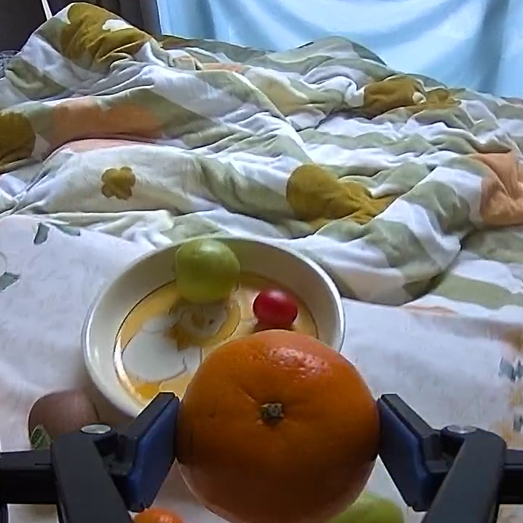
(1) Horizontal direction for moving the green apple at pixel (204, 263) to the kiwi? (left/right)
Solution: left
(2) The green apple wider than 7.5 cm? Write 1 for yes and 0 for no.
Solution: 0
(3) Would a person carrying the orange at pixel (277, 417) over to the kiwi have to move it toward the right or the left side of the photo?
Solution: left
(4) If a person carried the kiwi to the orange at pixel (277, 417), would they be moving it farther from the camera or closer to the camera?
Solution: closer
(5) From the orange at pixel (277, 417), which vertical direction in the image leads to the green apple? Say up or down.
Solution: up
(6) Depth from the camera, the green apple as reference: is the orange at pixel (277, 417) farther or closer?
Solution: closer
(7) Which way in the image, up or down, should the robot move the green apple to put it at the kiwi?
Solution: down
